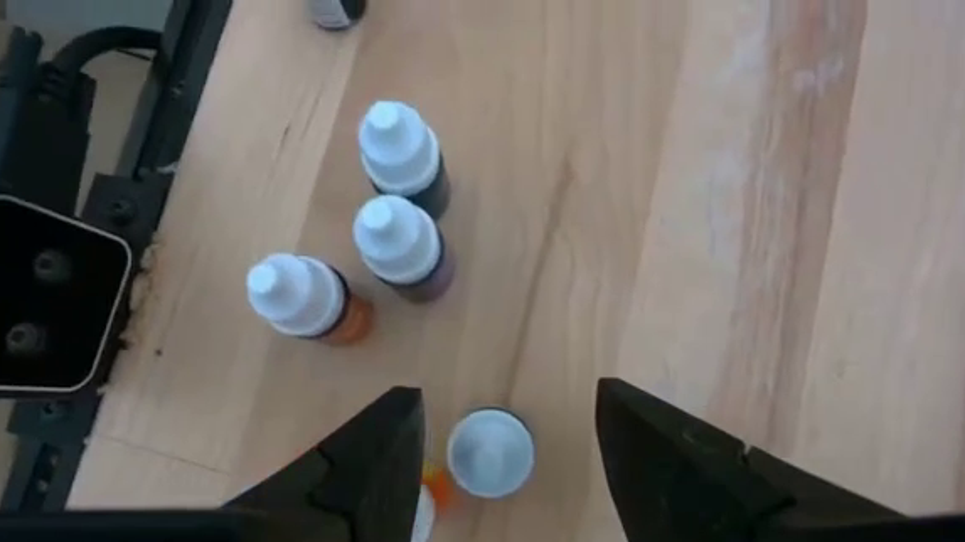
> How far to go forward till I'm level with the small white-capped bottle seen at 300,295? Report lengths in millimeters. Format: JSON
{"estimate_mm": 11}
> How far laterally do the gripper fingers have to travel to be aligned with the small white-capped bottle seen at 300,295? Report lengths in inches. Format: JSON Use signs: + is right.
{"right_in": -1.7}
